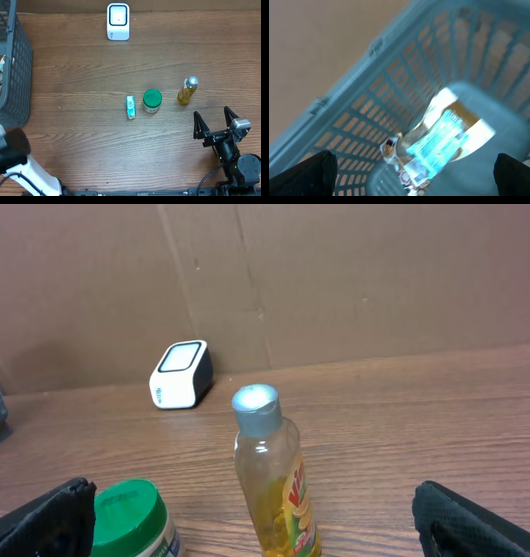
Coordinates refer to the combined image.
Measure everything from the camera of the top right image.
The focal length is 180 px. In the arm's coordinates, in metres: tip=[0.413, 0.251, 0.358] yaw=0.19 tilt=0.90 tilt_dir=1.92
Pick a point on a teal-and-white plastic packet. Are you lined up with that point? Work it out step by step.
Teal-and-white plastic packet: pixel (438, 140)
Going straight down, the gripper lands at: (440, 174)
Gap right in the image ≈ 0.001 m
Gap up in the image ≈ 0.067 m
Image right, in the arm's axes = (cos(yaw), sin(yaw)) = (cos(0.19), sin(0.19)) = (0.982, 0.189)
Image up, in the arm's axes = (-sin(yaw), cos(yaw)) = (-0.189, 0.982)
Move = gap right × image right + gap up × image up = 0.001 × (0.982, 0.189) + 0.067 × (-0.189, 0.982) = (-0.012, 0.066) m
Goal = tip + move = (0.413, 0.251) + (-0.012, 0.066) = (0.401, 0.317) m
Distance to move = √((-0.012)² + 0.066²) = 0.067 m
Lined up (within 0.02 m)? 0.067 ≥ 0.02, so no
